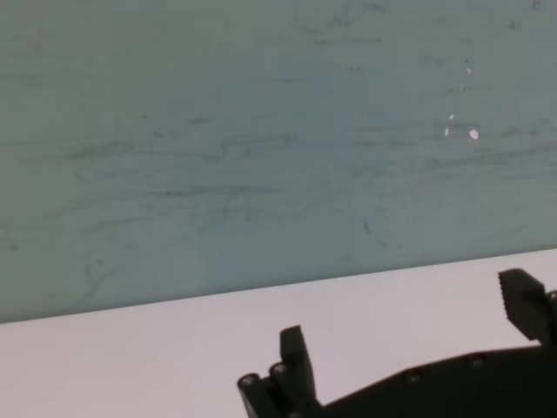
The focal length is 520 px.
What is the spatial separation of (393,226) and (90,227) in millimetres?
279

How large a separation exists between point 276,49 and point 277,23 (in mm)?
20

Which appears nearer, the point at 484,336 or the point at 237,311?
the point at 484,336

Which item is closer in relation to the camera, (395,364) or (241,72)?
(395,364)

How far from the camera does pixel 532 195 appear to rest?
51.1cm

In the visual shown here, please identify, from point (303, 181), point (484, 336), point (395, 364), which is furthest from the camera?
point (303, 181)

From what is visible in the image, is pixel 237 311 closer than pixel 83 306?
Yes

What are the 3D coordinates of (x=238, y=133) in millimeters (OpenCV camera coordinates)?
(-41, -74, 457)

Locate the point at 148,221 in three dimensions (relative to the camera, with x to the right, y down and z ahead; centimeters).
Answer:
(-12.2, 0.3, 46.9)

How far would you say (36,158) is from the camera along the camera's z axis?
0.441 m

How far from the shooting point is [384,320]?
0.415 meters

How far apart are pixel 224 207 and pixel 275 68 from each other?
0.130 m

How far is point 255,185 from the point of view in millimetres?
472

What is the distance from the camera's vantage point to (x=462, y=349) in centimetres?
36.6

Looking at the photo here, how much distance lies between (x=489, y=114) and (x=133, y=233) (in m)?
0.341

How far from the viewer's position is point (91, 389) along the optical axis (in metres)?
0.361

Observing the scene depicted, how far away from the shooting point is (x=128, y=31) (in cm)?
42.2

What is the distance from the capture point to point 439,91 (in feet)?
1.544

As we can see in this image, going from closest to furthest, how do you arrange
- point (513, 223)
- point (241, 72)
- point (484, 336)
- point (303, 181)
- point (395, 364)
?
point (395, 364) < point (484, 336) < point (241, 72) < point (303, 181) < point (513, 223)

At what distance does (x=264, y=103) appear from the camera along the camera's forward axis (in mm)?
453

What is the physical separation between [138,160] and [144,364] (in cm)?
17.2

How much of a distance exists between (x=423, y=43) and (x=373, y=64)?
0.046 m

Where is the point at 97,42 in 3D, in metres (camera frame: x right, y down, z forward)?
(-0.149, -0.141, 0.421)
